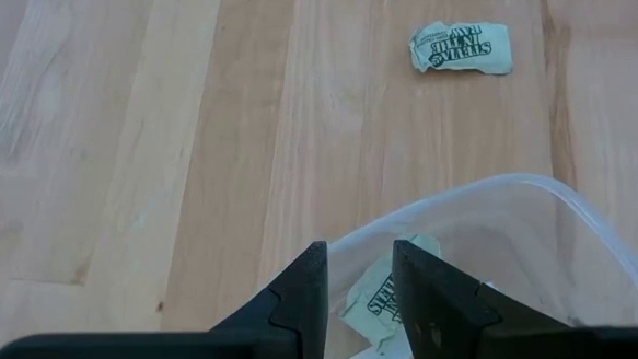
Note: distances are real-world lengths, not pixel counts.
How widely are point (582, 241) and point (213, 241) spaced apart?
0.178 metres

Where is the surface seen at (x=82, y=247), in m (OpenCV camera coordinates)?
(-0.129, 0.037, 0.193)

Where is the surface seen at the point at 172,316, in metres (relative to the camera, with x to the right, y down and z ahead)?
(-0.073, 0.069, 0.175)

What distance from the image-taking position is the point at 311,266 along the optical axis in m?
0.086

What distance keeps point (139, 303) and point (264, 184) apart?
8.8cm

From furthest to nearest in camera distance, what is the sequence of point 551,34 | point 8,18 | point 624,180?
point 8,18 → point 551,34 → point 624,180

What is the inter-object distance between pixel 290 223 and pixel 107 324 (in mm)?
107

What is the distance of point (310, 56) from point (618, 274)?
0.188 metres

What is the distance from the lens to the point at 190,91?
0.697ft

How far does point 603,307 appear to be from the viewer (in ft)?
0.497

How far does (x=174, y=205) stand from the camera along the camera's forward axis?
0.193 m

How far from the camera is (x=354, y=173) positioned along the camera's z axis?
184mm

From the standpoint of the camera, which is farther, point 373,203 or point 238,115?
point 238,115

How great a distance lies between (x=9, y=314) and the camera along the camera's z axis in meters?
0.187

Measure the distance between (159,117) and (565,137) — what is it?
220mm

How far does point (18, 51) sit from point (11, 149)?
0.071 meters

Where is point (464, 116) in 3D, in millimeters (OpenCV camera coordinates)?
(76, -33, 184)

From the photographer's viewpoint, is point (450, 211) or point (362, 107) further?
point (362, 107)

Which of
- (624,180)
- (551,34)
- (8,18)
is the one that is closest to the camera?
(624,180)

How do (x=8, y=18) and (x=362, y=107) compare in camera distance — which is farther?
(x=8, y=18)

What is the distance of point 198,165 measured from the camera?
19.7 cm

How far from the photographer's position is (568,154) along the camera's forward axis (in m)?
0.171

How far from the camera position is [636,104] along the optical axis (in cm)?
17.4
